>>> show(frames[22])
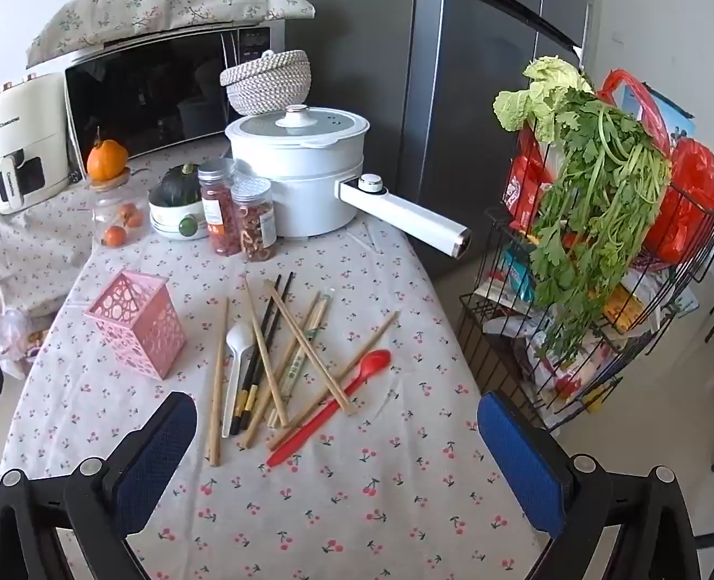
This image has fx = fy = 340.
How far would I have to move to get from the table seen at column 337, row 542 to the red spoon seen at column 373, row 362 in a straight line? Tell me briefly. About 199 mm apart.
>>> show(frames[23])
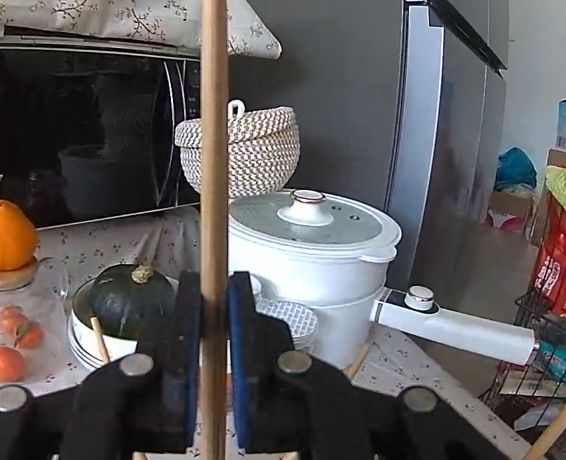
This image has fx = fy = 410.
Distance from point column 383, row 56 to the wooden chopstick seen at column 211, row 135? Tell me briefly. My estimate is 624 mm.
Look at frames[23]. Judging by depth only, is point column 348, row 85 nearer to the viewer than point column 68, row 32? No
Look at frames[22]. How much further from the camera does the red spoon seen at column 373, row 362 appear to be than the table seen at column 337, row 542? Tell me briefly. Depth difference is 150 mm.
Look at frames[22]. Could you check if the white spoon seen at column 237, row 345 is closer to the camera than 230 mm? No
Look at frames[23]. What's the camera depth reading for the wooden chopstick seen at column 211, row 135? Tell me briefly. Close to 102 mm.
